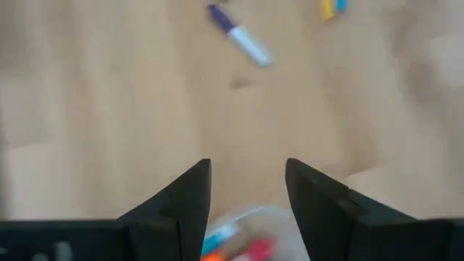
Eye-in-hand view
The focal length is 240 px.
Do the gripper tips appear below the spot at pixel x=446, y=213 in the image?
No.
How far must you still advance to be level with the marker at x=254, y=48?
About 16.2 centimeters.
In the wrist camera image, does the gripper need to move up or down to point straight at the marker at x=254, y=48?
Up.
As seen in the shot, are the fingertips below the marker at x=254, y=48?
Yes.
